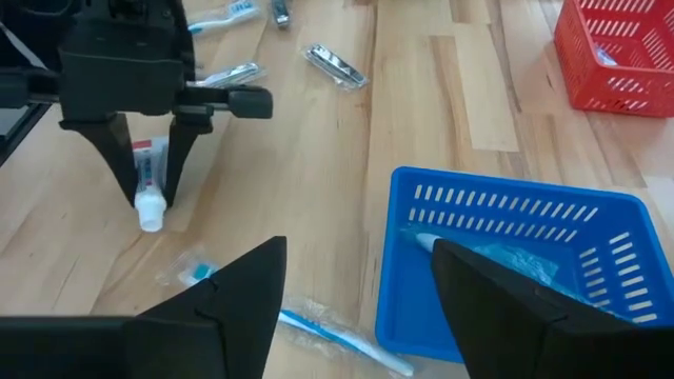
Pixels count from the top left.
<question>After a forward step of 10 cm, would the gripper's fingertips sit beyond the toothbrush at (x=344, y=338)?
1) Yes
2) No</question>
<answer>1</answer>
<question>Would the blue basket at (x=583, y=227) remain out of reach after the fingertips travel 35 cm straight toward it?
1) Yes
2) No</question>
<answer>2</answer>
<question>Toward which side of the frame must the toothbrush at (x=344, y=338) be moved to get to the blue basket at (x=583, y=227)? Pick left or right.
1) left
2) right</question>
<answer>2</answer>
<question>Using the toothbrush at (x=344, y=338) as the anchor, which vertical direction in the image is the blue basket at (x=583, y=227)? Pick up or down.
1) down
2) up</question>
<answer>2</answer>
